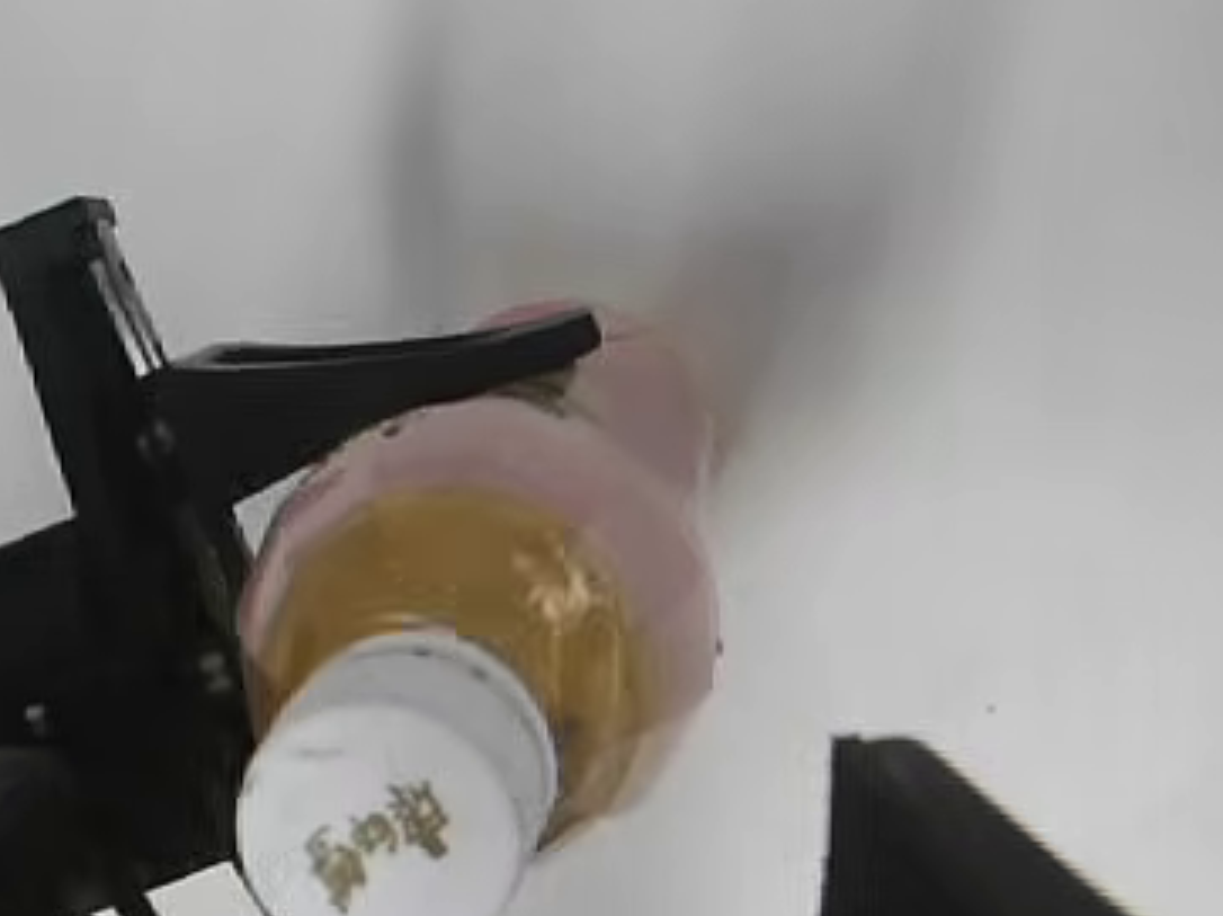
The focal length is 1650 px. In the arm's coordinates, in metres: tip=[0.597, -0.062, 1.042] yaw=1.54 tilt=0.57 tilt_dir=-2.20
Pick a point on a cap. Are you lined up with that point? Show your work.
Cap: pixel (400, 782)
Going straight down, the gripper lands at: (1004, 506)
Error right in the picture ≈ -0.024 m
Error up in the picture ≈ -0.006 m
Picture right, in the arm's axes = (cos(yaw), sin(yaw)) = (cos(1.54), sin(1.54)) = (0.031, 1.000)
Picture up, in the arm's axes = (-sin(yaw), cos(yaw)) = (-1.000, 0.031)
Move = error right × picture right + error up × picture up = -0.024 × (0.031, 1.000) + (-0.006) × (-1.000, 0.031) = (0.005, -0.024) m
Target = tip + move = (0.597, -0.062) + (0.005, -0.024) = (0.602, -0.086) m
Distance to move = √(0.005² + (-0.024)²) = 0.025 m
Lined up (within 0.02 m)? 0.025 ≥ 0.02, so no
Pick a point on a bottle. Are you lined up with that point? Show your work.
Bottle: pixel (461, 748)
Going straight down, the gripper lands at: (1004, 506)
Error right in the picture ≈ -0.018 m
Error up in the picture ≈ -0.002 m
Picture right, in the arm's axes = (cos(yaw), sin(yaw)) = (cos(1.54), sin(1.54)) = (0.031, 1.000)
Picture up, in the arm's axes = (-sin(yaw), cos(yaw)) = (-1.000, 0.031)
Move = error right × picture right + error up × picture up = -0.018 × (0.031, 1.000) + (-0.002) × (-1.000, 0.031) = (0.001, -0.018) m
Target = tip + move = (0.597, -0.062) + (0.001, -0.018) = (0.598, -0.080) m
Distance to move = √(0.001² + (-0.018)²) = 0.018 m
Lined up (within 0.02 m)? 0.018 < 0.02, so yes
